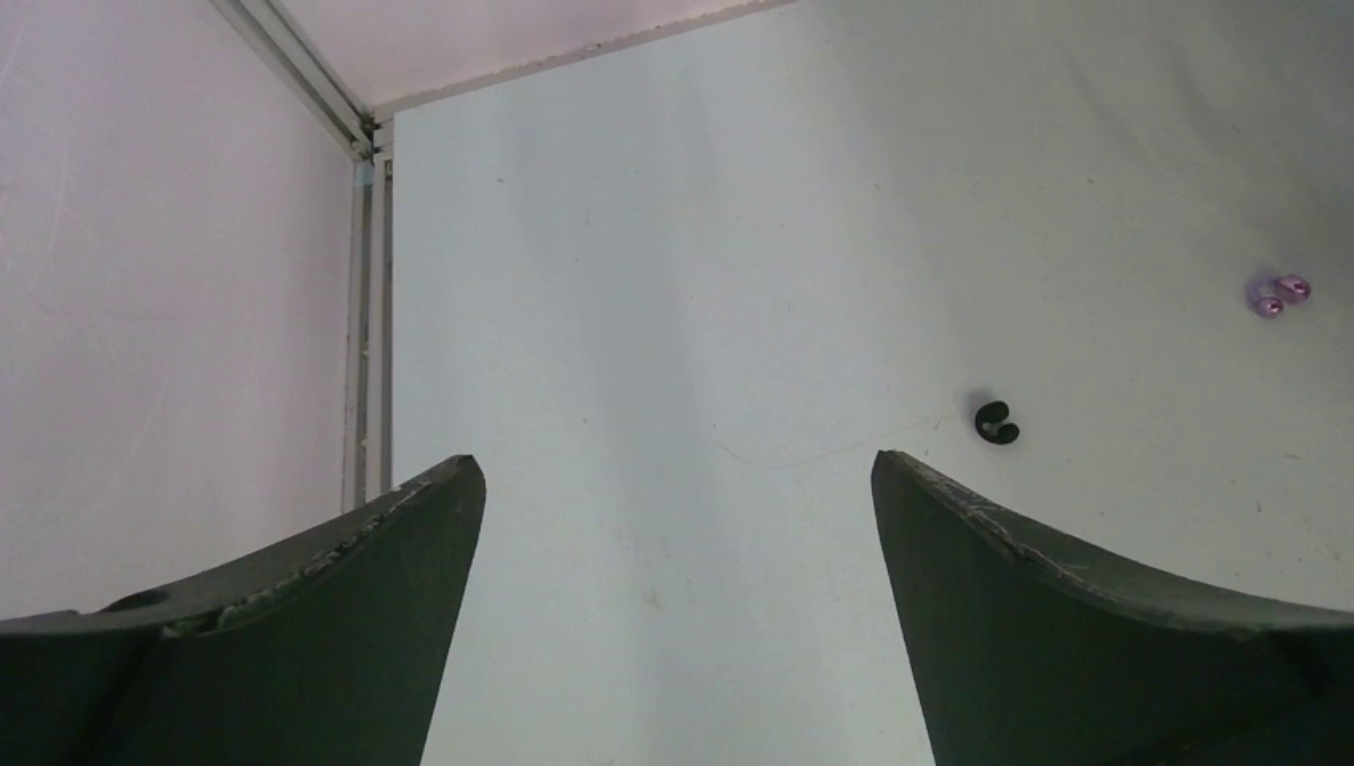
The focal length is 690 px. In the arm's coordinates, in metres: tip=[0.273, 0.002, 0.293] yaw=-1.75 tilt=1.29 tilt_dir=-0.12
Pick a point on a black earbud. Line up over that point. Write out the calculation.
Black earbud: pixel (998, 434)
Going straight down, the gripper lands at: (771, 608)
Gap right in the picture ≈ 0.142 m
Gap up in the picture ≈ 0.096 m
Picture right, in the arm's axes = (cos(yaw), sin(yaw)) = (cos(-1.75), sin(-1.75)) = (-0.178, -0.984)
Picture up, in the arm's axes = (-sin(yaw), cos(yaw)) = (0.984, -0.178)
Move = gap right × picture right + gap up × picture up = 0.142 × (-0.178, -0.984) + 0.096 × (0.984, -0.178) = (0.069, -0.157) m
Goal = tip + move = (0.273, 0.002) + (0.069, -0.157) = (0.342, -0.155) m
Length of the move = √(0.069² + (-0.157)²) = 0.171 m
Lined up already (within 0.02 m)? 0.171 ≥ 0.02, so no
